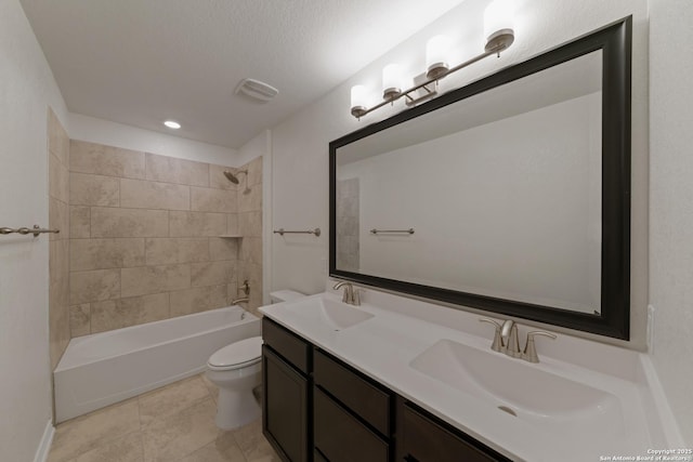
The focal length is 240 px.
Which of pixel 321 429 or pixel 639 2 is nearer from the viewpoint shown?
pixel 639 2

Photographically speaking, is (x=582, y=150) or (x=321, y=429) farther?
(x=321, y=429)

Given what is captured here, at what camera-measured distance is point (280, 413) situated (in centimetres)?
128

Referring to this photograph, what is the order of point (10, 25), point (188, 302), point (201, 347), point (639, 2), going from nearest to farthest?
point (639, 2) < point (10, 25) < point (201, 347) < point (188, 302)

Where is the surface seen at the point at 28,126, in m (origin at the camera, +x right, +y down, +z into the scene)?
(-1.68, -0.55, 1.27)

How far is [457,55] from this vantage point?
110 cm

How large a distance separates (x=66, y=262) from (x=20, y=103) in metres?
1.51

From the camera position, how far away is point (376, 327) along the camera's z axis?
1171 millimetres

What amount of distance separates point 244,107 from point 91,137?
1.54 metres

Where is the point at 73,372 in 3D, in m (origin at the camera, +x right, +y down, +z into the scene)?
(-1.99, 1.03, 1.75)

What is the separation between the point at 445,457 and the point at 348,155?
154cm

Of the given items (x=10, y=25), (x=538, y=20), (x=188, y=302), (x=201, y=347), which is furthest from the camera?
(x=188, y=302)

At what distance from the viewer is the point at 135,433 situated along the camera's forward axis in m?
1.61

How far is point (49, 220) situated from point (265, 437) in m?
2.00

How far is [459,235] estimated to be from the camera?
43.7 inches

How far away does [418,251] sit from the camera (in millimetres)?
1277

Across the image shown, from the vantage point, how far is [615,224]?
0.73m

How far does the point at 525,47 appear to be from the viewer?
0.93 m

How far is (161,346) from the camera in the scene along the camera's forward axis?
2.11 metres

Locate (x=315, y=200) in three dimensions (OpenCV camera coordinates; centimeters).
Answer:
(-25, -25, 194)

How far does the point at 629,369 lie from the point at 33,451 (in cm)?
269

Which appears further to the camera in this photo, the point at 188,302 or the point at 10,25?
the point at 188,302

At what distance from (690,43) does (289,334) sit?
1.53m
